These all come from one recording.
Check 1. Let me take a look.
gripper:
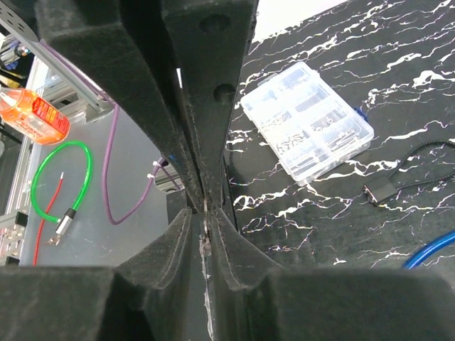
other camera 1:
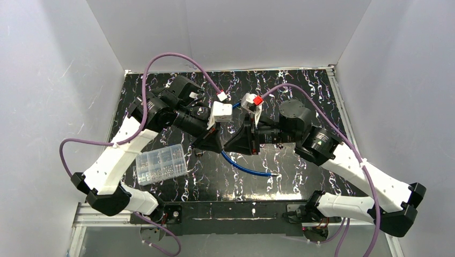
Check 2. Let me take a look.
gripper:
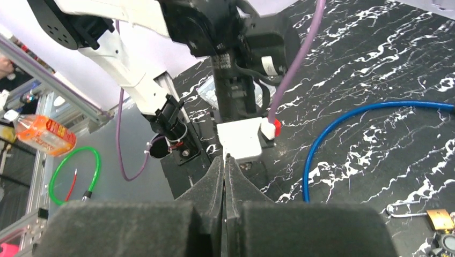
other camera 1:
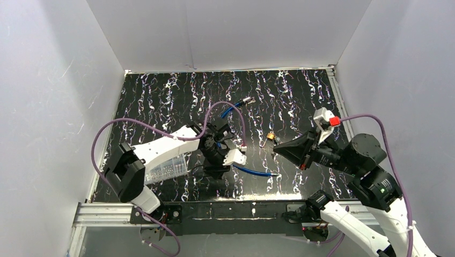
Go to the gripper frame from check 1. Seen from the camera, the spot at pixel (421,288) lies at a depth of 0.034 meters.
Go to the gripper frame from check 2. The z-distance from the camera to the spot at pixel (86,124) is 0.874 meters.
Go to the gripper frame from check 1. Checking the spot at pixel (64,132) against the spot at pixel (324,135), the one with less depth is the spot at pixel (324,135).
